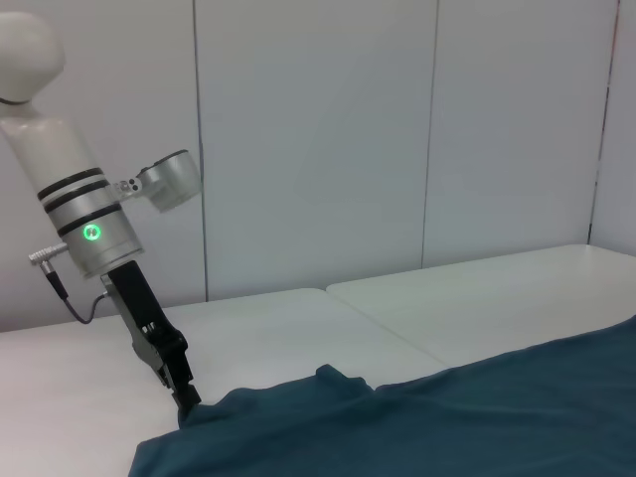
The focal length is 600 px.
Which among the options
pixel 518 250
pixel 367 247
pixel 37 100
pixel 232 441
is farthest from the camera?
pixel 518 250

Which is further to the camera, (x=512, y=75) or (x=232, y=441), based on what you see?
(x=512, y=75)

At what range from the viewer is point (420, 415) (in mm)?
566

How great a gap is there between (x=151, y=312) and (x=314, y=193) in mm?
445

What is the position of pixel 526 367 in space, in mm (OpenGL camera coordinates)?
(222, -139, -668)

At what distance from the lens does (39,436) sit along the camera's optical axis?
54.0 cm

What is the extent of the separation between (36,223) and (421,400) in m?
0.53

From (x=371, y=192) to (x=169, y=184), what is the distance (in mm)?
470

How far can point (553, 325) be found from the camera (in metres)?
0.80

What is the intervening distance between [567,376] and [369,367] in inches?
8.34

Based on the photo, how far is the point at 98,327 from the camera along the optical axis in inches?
30.87

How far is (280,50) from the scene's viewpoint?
84.2 centimetres

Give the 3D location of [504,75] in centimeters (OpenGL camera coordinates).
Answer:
(30.0, 27.7, -101.2)

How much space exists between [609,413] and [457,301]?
332 mm

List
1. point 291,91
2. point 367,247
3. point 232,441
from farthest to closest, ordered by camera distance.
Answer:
1. point 367,247
2. point 291,91
3. point 232,441

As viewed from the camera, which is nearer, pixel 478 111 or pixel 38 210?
pixel 38 210

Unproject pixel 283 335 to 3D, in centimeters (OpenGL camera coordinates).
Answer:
(-5.1, -12.0, -76.5)

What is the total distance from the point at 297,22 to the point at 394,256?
0.41 meters

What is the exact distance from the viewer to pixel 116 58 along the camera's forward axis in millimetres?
760

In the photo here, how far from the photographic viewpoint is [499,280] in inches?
38.85

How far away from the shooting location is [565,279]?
3.256ft

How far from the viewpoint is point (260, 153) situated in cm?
87.3

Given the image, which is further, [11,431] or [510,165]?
[510,165]
